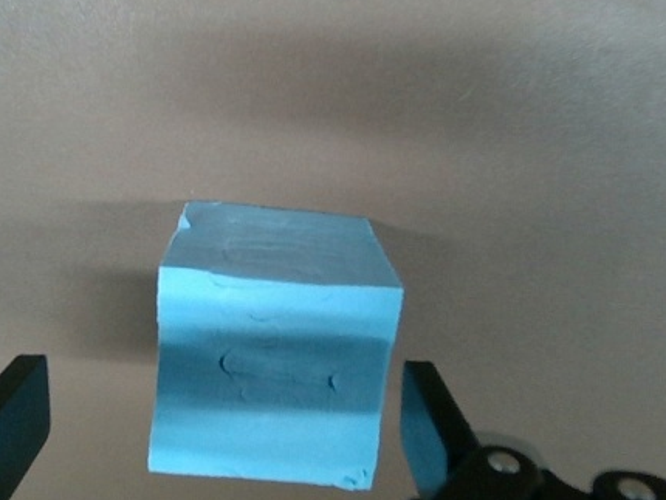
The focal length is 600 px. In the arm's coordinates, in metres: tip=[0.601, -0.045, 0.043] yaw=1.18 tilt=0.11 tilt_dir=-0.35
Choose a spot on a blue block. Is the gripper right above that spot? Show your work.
Blue block: at (274, 358)
Where the gripper would land: (225, 396)
Offset right in the picture ~ 0.012 m
Offset up in the picture ~ 0.017 m
Picture right, in the arm's axes = (cos(yaw), sin(yaw)) = (cos(1.18), sin(1.18)) = (0.381, 0.925)
Picture up, in the arm's axes = (-sin(yaw), cos(yaw)) = (-0.925, 0.381)
Move = offset right * picture right + offset up * picture up = 0.012 * (0.381, 0.925) + 0.017 * (-0.925, 0.381) = (-0.011, 0.018) m
New position = tip + move = (0.601, -0.045) + (-0.011, 0.018) = (0.590, -0.027) m
Distance to move = sqrt((-0.011)**2 + 0.018**2) = 0.021 m
Lined up (within 0.02 m)? 0.021 >= 0.02, so no
